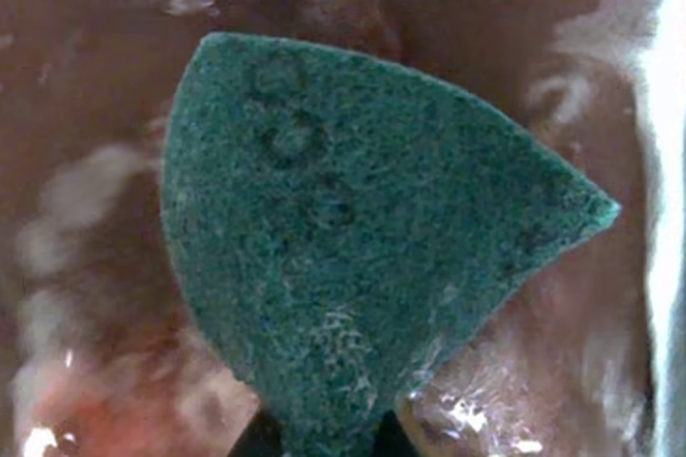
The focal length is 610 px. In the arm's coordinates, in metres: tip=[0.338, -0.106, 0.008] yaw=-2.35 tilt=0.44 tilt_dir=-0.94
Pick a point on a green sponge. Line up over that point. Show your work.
Green sponge: pixel (357, 274)
Going straight down, the gripper lands at: (318, 434)
Error right in the picture ~ 0.003 m
Error up in the picture ~ 0.027 m
Picture right, in the arm's axes = (cos(yaw), sin(yaw)) = (cos(-2.35), sin(-2.35)) = (-0.703, -0.711)
Picture up, in the arm's axes = (-sin(yaw), cos(yaw)) = (0.711, -0.703)
Move = error right * picture right + error up * picture up = 0.003 * (-0.703, -0.711) + 0.027 * (0.711, -0.703) = (0.017, -0.021) m
New position = tip + move = (0.338, -0.106) + (0.017, -0.021) = (0.355, -0.127) m
Length of the move = sqrt(0.017**2 + (-0.021)**2) = 0.027 m
Already lined up (within 0.02 m)? 0.027 >= 0.02, so no
